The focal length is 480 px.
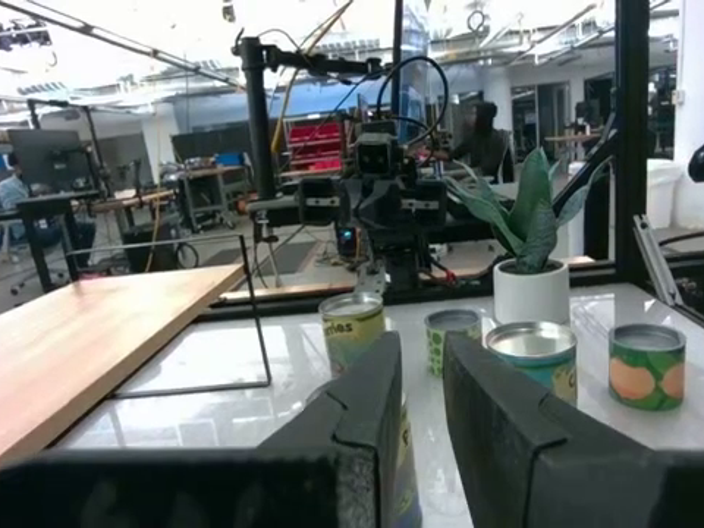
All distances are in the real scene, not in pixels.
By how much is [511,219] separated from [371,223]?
0.176 meters

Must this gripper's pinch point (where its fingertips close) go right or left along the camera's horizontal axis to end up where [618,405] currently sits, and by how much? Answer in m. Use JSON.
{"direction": "right", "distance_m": 0.228}

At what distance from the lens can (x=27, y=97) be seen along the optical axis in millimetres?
4893

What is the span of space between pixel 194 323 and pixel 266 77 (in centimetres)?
65.7

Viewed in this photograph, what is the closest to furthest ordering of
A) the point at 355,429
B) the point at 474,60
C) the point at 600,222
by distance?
the point at 355,429 → the point at 600,222 → the point at 474,60

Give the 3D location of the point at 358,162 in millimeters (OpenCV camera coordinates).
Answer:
(9, -130, 609)

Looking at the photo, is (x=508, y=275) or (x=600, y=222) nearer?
(x=508, y=275)

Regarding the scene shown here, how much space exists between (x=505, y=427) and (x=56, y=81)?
5923 millimetres

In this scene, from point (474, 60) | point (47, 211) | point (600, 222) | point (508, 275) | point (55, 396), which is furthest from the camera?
point (474, 60)

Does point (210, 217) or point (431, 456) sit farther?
point (210, 217)

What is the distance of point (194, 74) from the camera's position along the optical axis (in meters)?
4.899

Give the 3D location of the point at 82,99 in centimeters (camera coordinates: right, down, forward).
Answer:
(-270.2, -166.0, 491.6)

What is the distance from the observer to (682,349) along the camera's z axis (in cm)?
39.0

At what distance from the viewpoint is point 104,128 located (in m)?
5.013

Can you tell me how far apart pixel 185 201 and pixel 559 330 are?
498.9cm

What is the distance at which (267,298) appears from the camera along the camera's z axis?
0.853 m

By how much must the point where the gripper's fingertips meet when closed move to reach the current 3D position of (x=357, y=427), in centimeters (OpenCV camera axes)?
(-1.6, 0.2, -4.6)

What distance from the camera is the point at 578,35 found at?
14.230 feet

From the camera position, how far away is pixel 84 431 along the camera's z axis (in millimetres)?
517

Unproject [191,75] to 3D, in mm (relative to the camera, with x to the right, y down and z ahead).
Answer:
(-1618, -1907, 4902)

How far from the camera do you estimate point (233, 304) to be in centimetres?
85.0

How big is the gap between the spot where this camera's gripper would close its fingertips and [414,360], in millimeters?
470

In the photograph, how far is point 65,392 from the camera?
10.44 inches

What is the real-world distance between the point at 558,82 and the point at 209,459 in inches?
199.76

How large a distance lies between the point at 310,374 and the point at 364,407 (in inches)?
20.17

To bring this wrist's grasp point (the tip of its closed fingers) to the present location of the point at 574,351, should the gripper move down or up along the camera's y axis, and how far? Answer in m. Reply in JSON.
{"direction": "down", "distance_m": 0.046}

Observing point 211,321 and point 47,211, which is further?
point 47,211
